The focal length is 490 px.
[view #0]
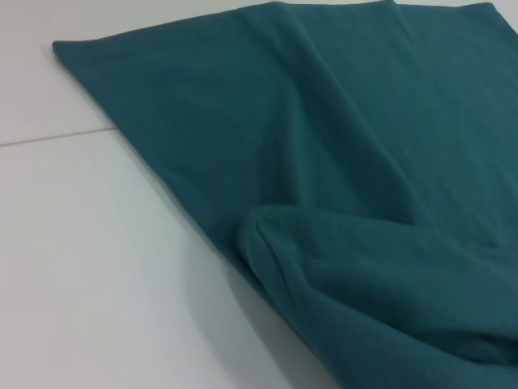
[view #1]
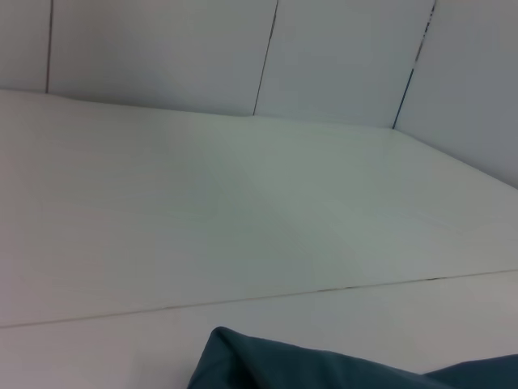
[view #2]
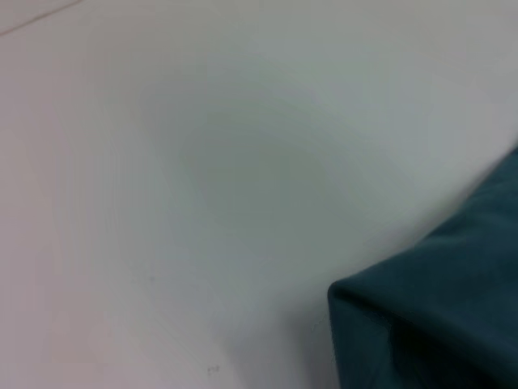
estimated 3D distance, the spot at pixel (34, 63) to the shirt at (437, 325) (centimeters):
25.2
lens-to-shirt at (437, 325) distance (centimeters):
18.7
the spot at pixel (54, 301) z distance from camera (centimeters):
21.0
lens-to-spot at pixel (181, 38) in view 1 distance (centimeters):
89.0
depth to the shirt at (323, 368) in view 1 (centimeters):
33.6
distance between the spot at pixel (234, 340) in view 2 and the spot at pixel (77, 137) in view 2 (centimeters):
13.4
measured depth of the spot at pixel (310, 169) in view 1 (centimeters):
77.0
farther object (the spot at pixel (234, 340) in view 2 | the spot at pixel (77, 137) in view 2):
spot at pixel (77, 137) in view 2
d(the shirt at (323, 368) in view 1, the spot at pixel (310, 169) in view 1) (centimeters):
46.5
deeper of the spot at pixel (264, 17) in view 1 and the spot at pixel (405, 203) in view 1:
spot at pixel (264, 17) in view 1
